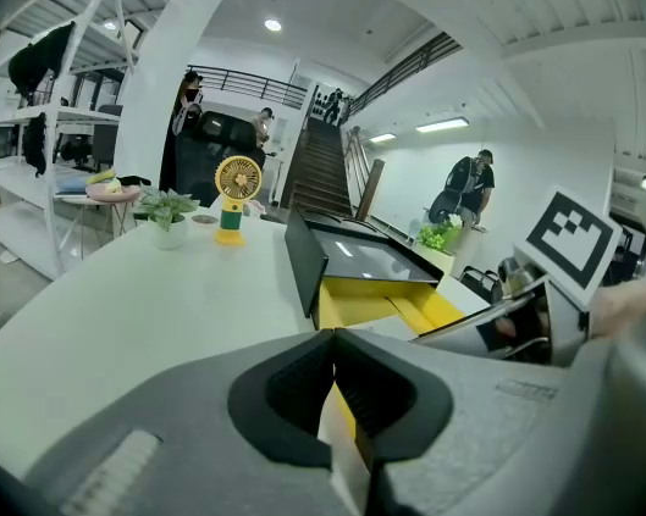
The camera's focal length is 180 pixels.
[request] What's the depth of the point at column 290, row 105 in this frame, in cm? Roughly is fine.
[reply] It's roughly 515 cm from the lens.
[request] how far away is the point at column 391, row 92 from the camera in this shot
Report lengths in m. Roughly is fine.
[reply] The point at column 391, row 92 sits about 2.70 m away.
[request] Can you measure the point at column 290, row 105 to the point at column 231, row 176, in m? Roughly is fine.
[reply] My estimate is 7.17 m.
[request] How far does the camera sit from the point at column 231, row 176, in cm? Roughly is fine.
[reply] The depth is 27 cm.
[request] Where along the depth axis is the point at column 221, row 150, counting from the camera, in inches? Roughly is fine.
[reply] Approximately 34 in.
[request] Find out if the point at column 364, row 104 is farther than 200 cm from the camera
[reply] Yes
